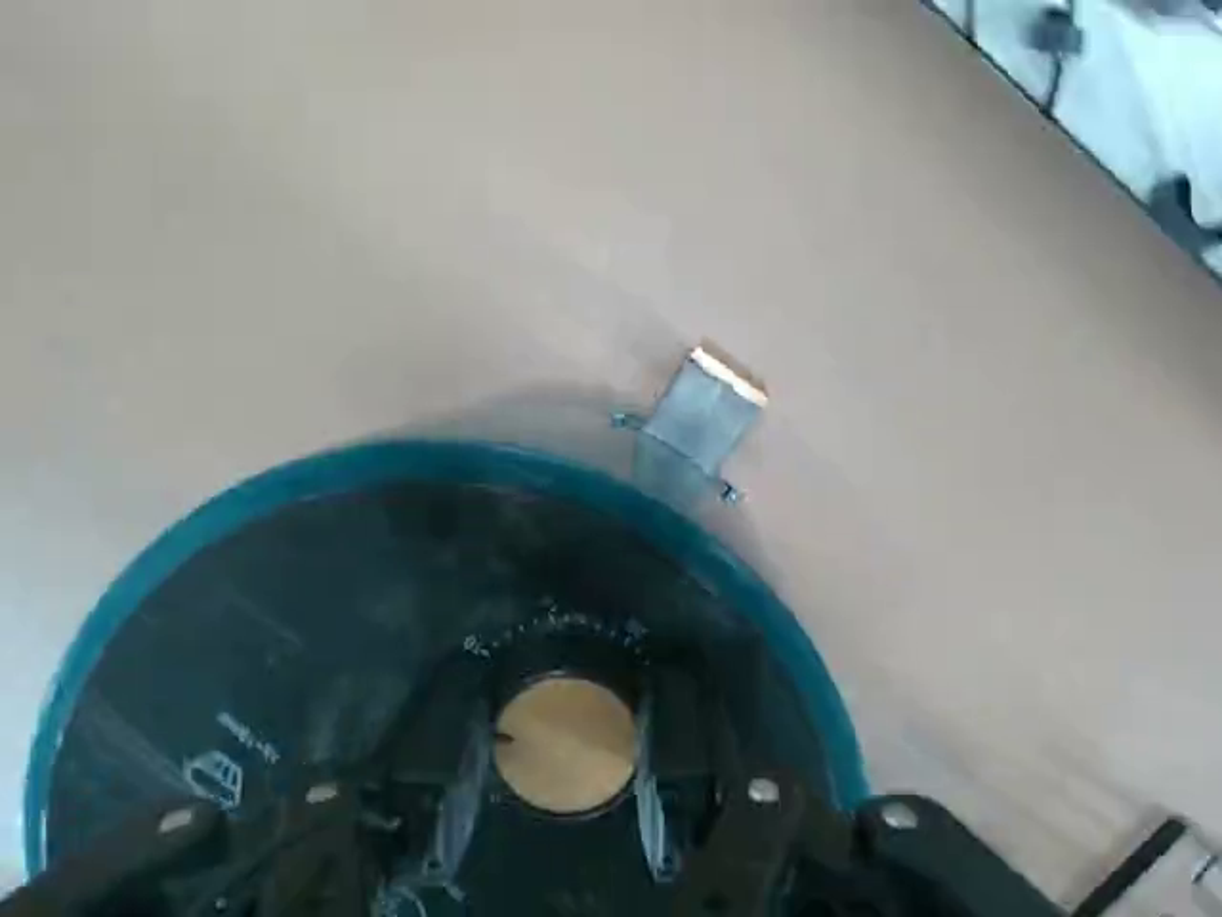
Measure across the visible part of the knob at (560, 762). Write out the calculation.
Physical size ≈ 3.0 cm
Edge pixels: (547, 811), (584, 679)
Size in the image = √((584 − 547)² + (811 − 679)²) = 137 px
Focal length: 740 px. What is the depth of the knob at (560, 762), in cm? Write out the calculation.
Distance = focal length × physical size ÷ size in the image = 740 × 3.0 ÷ 137 = 16.2 cm
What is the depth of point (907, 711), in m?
0.44
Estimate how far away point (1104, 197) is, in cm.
41.0
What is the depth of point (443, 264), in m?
0.42
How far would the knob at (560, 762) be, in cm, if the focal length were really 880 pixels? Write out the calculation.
Distance = focal length × physical size ÷ size in the image = 880 × 3.0 ÷ 137 = 19.3 cm
